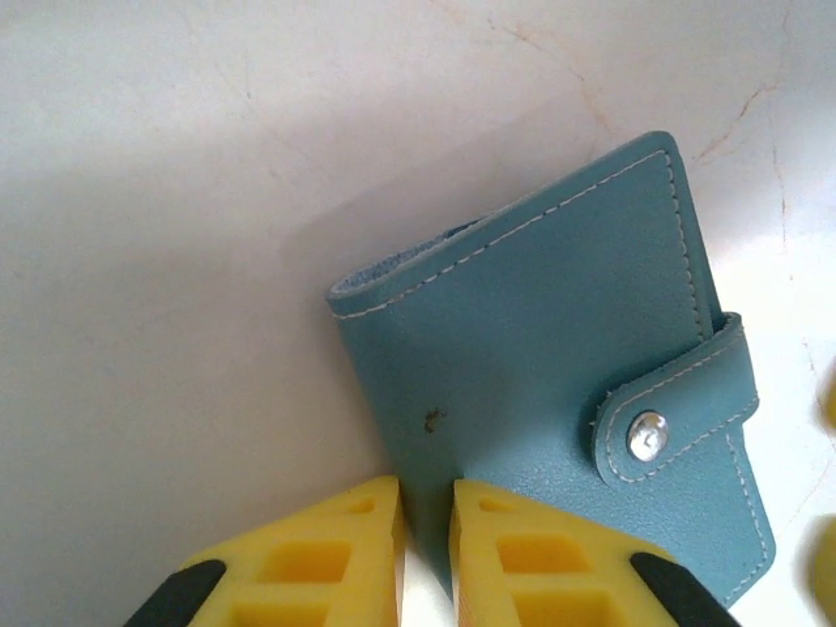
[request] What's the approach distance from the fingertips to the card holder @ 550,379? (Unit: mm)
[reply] 6 millimetres.
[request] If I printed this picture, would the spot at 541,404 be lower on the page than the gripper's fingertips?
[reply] No.
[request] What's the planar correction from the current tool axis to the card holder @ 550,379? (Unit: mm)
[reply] 21 millimetres to the right and 23 millimetres up.
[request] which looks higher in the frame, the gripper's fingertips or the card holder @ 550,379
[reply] The card holder @ 550,379.
